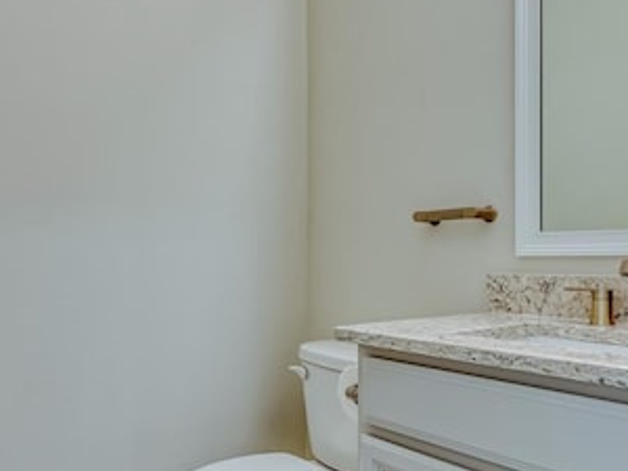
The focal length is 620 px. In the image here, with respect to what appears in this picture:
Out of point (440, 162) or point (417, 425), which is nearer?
point (417, 425)

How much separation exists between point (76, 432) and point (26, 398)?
17 centimetres

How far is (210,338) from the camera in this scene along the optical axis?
73.1 inches

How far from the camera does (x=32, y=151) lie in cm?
152

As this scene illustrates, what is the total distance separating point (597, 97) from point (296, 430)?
1.32m

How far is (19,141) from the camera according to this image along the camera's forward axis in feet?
4.91

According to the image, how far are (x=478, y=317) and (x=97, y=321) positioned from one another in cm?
97

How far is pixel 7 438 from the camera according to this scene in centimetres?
144

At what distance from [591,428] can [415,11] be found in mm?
1302

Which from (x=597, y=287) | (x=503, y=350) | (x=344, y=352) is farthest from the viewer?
(x=344, y=352)

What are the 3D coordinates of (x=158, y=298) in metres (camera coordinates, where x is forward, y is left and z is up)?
(1.74, 0.45, -0.18)

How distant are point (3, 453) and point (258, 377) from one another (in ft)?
2.64

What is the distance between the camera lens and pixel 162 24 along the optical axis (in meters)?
1.79

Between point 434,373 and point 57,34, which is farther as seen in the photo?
point 57,34

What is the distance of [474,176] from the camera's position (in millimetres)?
1659

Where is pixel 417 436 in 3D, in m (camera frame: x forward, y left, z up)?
(1.08, -0.18, -0.35)

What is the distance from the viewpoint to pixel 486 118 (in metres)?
1.64

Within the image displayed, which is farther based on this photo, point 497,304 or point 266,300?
point 266,300

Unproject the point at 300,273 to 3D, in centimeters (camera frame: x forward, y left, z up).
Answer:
(212, 5, -13)

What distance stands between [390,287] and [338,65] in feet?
2.42

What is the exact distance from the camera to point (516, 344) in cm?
105

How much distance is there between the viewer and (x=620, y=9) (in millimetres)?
1487

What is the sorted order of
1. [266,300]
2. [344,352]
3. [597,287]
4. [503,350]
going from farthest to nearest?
1. [266,300]
2. [344,352]
3. [597,287]
4. [503,350]
